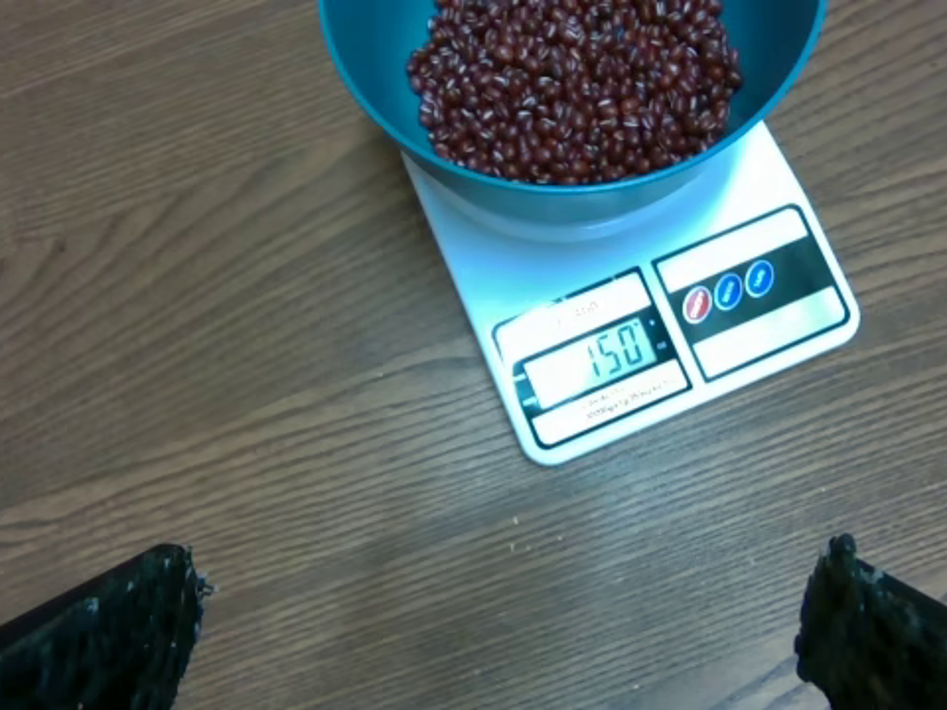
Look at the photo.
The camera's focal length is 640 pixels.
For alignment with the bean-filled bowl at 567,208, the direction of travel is right.
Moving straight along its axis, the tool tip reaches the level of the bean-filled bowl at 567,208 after 13.9 centimetres.
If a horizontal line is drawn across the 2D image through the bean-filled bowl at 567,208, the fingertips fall below it.
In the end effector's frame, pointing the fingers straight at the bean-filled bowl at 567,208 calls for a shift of 1.9 centimetres to the right and 2.3 centimetres up.
